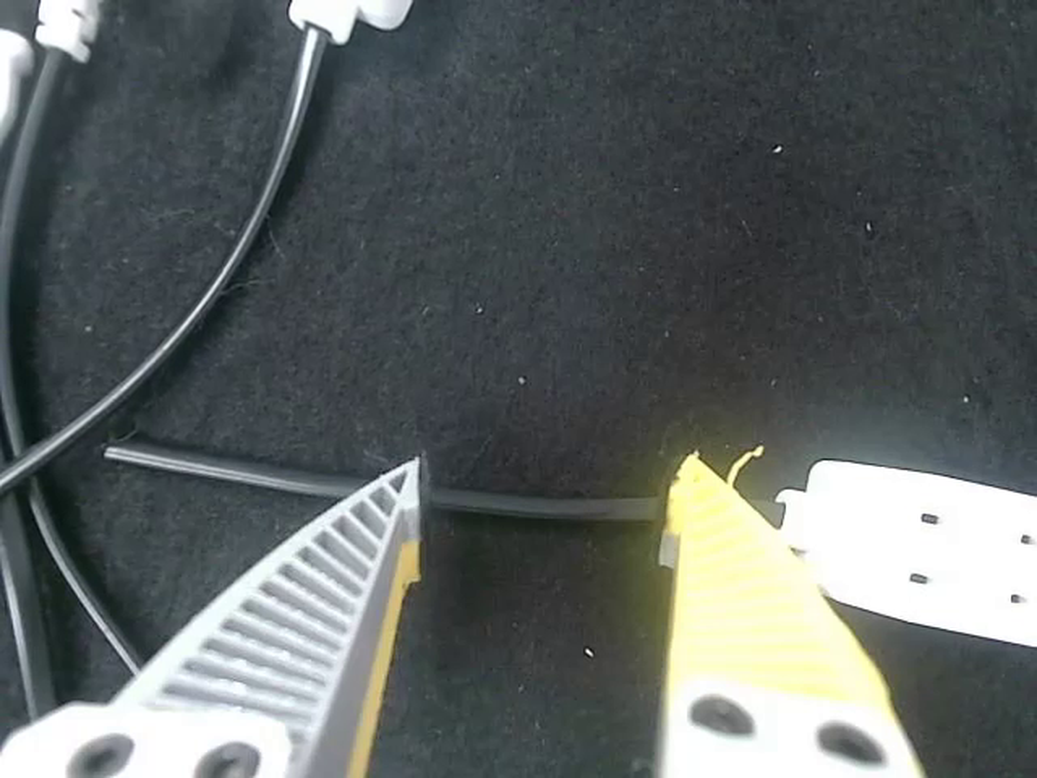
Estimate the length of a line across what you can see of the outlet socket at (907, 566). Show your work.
Real span ≈ 2.9 cm
Edges: (897, 619), (926, 474)
Span in pixels = sqrt((926 - 897)^2 + (619 - 474)^2) = 148 px
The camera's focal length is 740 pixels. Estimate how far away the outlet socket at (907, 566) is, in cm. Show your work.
Distance from the camera = focal length * real span / span in pixels = 740 * 2.9 / 148 = 14.5 cm
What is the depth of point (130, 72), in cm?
14.2
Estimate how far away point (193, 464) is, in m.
0.139
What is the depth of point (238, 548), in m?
0.141
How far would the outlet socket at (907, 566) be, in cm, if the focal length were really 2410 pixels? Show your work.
Distance from the camera = focal length * real span / span in pixels = 2410 * 2.9 / 148 = 47.2 cm
